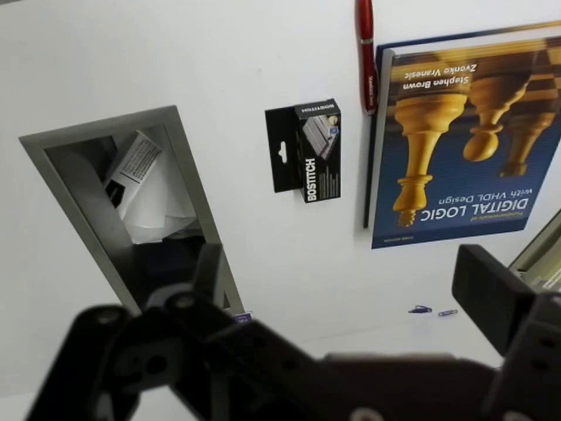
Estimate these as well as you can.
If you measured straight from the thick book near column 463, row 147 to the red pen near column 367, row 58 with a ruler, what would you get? 5.5 inches
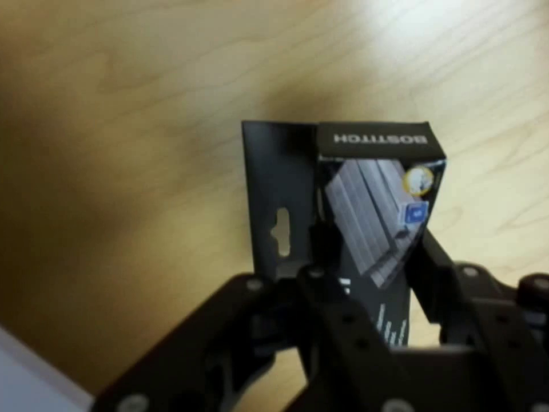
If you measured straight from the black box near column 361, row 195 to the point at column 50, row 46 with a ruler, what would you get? 6.4 inches
